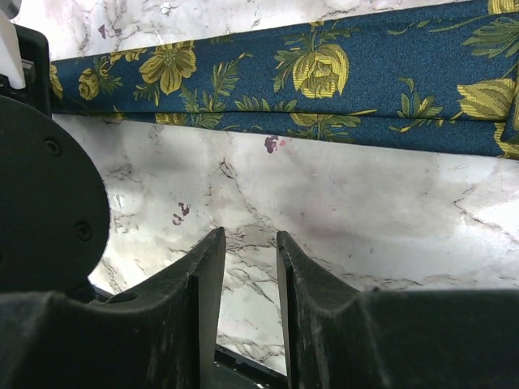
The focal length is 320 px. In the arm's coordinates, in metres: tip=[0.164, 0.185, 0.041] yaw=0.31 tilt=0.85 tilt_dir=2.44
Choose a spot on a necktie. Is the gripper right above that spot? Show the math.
Necktie: pixel (418, 79)
Where the gripper would land: (280, 223)
Offset right in the image ~ 0.067 m
Offset up in the image ~ 0.067 m
Image right, in the arm's axes = (cos(yaw), sin(yaw)) = (cos(0.31), sin(0.31)) = (0.952, 0.305)
Image up, in the arm's axes = (-sin(yaw), cos(yaw)) = (-0.305, 0.952)
Move = offset right * image right + offset up * image up = 0.067 * (0.952, 0.305) + 0.067 * (-0.305, 0.952) = (0.043, 0.084) m
Target = tip + move = (0.164, 0.185) + (0.043, 0.084) = (0.207, 0.269) m
Distance to move = sqrt(0.043**2 + 0.084**2) = 0.094 m
Lined up (within 0.02 m)? 0.094 >= 0.02, so no
